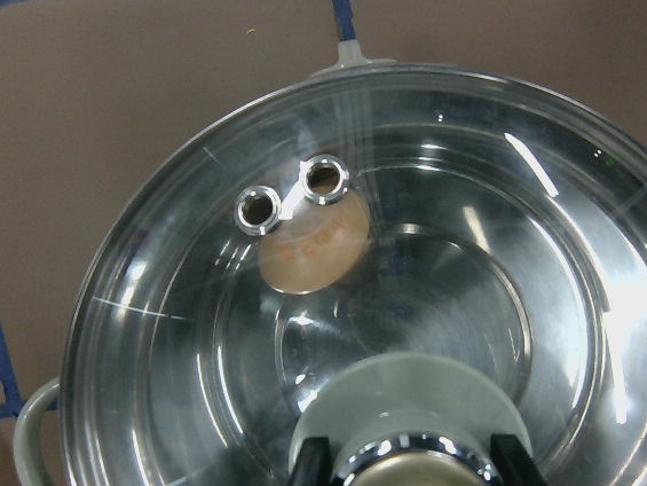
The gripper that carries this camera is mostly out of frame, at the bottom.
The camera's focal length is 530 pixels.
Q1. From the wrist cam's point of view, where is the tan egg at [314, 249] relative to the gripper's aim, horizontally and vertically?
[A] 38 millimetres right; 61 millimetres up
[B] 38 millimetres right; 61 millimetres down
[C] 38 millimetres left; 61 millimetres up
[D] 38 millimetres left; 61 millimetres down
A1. [C] 38 millimetres left; 61 millimetres up

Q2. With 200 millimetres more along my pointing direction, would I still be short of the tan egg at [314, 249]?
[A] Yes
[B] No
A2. [B] No

